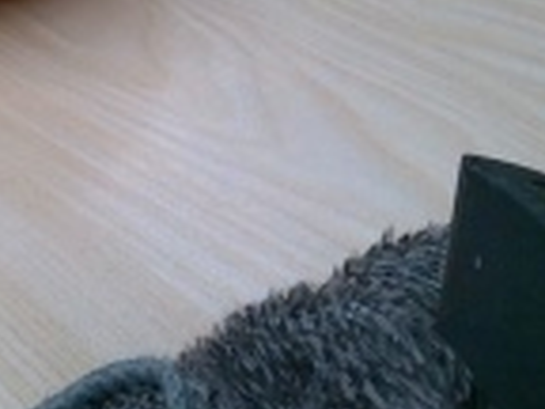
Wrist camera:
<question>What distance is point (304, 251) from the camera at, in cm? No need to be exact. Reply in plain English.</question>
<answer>The distance between the lens and point (304, 251) is 19 cm.</answer>
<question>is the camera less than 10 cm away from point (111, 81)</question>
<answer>No.</answer>
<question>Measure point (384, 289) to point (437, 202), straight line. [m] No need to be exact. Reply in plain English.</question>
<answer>distance from point (384, 289) to point (437, 202) is roughly 0.03 m</answer>
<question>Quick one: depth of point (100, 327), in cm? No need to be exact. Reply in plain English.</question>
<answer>The distance between the lens and point (100, 327) is 17 cm.</answer>
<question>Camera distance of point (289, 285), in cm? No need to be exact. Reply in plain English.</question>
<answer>Relative to the camera, point (289, 285) sits at a depth of 18 cm.</answer>
